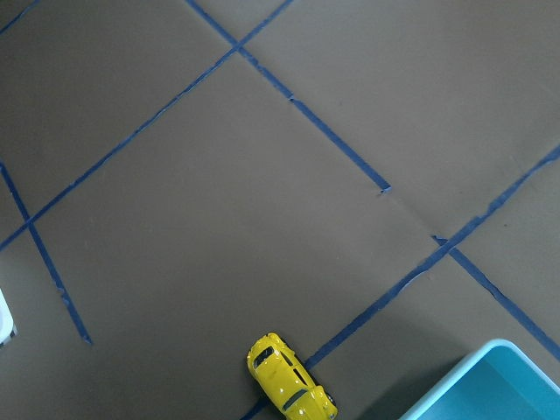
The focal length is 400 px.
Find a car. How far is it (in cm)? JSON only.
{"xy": [292, 389], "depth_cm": 38.8}
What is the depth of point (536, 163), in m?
0.43
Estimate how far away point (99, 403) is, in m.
0.47
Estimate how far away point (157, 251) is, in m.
0.52
